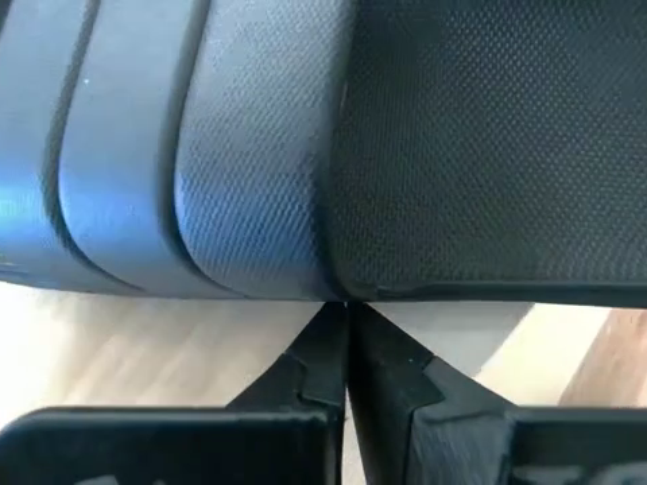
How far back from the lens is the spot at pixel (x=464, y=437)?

It's 4.5 centimetres away.

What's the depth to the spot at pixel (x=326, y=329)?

Maybe 8.5 centimetres.

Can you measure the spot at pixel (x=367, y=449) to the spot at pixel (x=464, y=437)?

It's about 4.1 centimetres.

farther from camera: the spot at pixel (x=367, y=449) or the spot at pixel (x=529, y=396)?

I'd go with the spot at pixel (x=529, y=396).

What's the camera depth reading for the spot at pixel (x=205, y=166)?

The depth is 7.6 centimetres.

